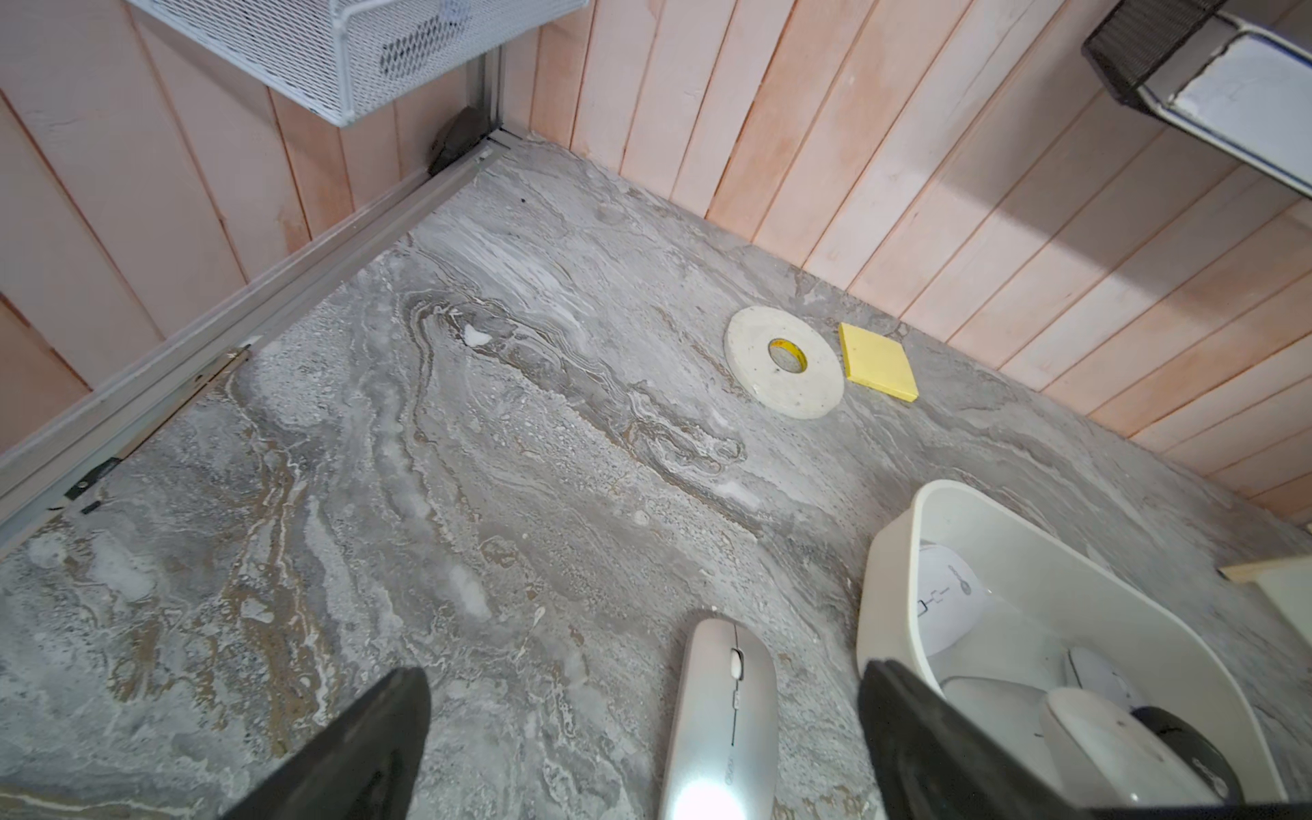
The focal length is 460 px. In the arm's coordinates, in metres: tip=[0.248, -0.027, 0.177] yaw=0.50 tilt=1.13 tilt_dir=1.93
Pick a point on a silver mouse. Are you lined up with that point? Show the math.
Silver mouse: pixel (721, 764)
Where the gripper would land if it went straight down: (542, 741)
Offset right in the image ~ 0.083 m
Offset up in the image ~ -0.009 m
Image right, in the arm's axes = (cos(yaw), sin(yaw)) = (cos(0.50), sin(0.50)) = (0.878, 0.479)
Image up, in the arm's axes = (-sin(yaw), cos(yaw)) = (-0.479, 0.878)
Move = offset right * image right + offset up * image up = 0.083 * (0.878, 0.479) + (-0.009) * (-0.479, 0.878) = (0.077, 0.032) m
Target = tip + move = (0.248, -0.027) + (0.077, 0.032) = (0.325, 0.005) m
Distance to move = sqrt(0.077**2 + 0.032**2) = 0.083 m
Lined up (within 0.02 m)? 0.083 >= 0.02, so no
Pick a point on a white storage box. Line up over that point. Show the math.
White storage box: pixel (1032, 570)
Where the gripper would land if it went straight down: (542, 741)
Offset right in the image ~ 0.335 m
Offset up in the image ~ 0.101 m
Image right, in the arm's axes = (cos(yaw), sin(yaw)) = (cos(0.50), sin(0.50)) = (0.878, 0.479)
Image up, in the arm's axes = (-sin(yaw), cos(yaw)) = (-0.479, 0.878)
Move = offset right * image right + offset up * image up = 0.335 * (0.878, 0.479) + 0.101 * (-0.479, 0.878) = (0.246, 0.249) m
Target = tip + move = (0.248, -0.027) + (0.246, 0.249) = (0.494, 0.222) m
Distance to move = sqrt(0.246**2 + 0.249**2) = 0.350 m
Already lined up (within 0.02 m)? 0.350 >= 0.02, so no
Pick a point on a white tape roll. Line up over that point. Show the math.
White tape roll: pixel (799, 388)
Where the gripper would land if it went straight down: (542, 741)
Offset right in the image ~ 0.194 m
Offset up in the image ~ 0.251 m
Image right, in the arm's axes = (cos(yaw), sin(yaw)) = (cos(0.50), sin(0.50)) = (0.878, 0.479)
Image up, in the arm's axes = (-sin(yaw), cos(yaw)) = (-0.479, 0.878)
Move = offset right * image right + offset up * image up = 0.194 * (0.878, 0.479) + 0.251 * (-0.479, 0.878) = (0.050, 0.313) m
Target = tip + move = (0.248, -0.027) + (0.050, 0.313) = (0.298, 0.286) m
Distance to move = sqrt(0.050**2 + 0.313**2) = 0.317 m
Already lined up (within 0.02 m)? 0.317 >= 0.02, so no
